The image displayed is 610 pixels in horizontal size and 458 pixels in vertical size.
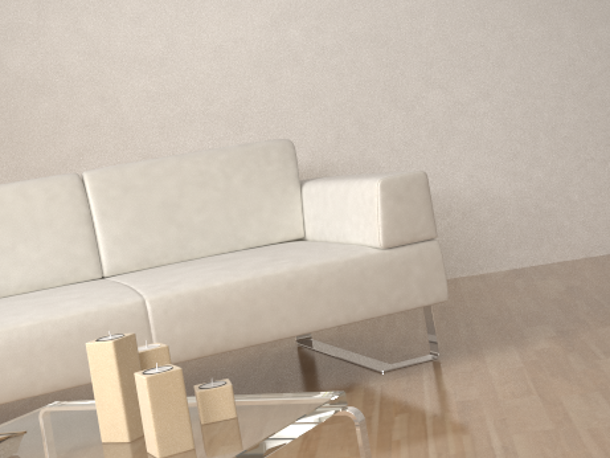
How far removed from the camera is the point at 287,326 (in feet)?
10.6

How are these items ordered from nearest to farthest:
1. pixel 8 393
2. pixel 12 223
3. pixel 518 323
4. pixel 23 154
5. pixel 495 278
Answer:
pixel 8 393 → pixel 12 223 → pixel 518 323 → pixel 495 278 → pixel 23 154

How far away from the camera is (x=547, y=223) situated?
5117 mm

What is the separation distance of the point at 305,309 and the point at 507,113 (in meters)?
2.16

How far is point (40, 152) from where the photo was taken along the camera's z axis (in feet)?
17.3

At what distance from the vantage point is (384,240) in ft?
11.0

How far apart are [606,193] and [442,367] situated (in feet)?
6.45

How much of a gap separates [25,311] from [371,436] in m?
0.98

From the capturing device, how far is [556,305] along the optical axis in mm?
4117

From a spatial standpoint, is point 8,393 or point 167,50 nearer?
point 8,393

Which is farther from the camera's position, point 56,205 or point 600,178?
point 600,178

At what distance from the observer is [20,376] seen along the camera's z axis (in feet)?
9.83

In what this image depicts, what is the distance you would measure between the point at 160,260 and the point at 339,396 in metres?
1.64

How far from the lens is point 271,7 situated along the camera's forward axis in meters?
5.13

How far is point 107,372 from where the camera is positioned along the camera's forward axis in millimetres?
2095

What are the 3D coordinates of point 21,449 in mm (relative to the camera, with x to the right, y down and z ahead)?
(-523, 404, 2183)

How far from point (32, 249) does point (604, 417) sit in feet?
5.99

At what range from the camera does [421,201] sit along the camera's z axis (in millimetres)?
3373

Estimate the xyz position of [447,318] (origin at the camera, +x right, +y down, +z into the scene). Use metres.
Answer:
(0.51, 0.32, 4.21)

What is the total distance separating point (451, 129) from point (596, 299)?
1.28 m

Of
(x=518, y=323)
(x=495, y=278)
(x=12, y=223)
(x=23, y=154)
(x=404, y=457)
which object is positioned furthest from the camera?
(x=23, y=154)

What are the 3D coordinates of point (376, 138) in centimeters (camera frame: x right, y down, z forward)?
(32, -41, 514)

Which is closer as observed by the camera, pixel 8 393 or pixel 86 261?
pixel 8 393
